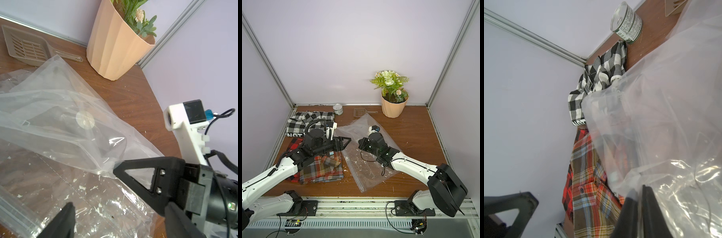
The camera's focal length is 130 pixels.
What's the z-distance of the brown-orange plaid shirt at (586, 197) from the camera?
The depth is 17.0 inches.
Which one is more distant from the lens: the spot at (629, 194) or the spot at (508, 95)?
Farther: the spot at (508, 95)
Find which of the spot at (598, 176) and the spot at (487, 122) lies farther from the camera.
I'd go with the spot at (487, 122).
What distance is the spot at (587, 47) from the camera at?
Approximately 28.1 inches.
